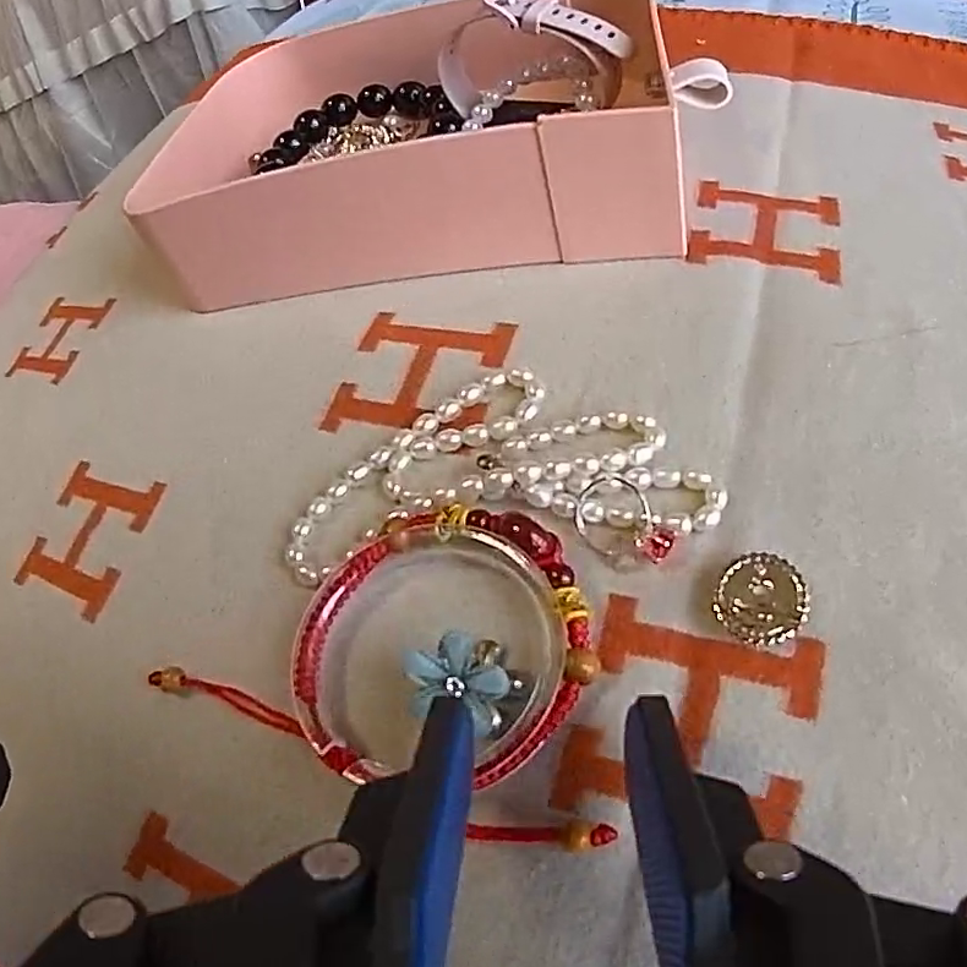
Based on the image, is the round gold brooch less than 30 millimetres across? Yes
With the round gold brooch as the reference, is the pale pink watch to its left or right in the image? left
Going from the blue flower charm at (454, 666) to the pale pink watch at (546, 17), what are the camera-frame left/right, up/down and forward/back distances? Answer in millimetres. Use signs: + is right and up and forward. 17, 188, 67
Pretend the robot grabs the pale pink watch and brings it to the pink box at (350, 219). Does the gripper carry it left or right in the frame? left
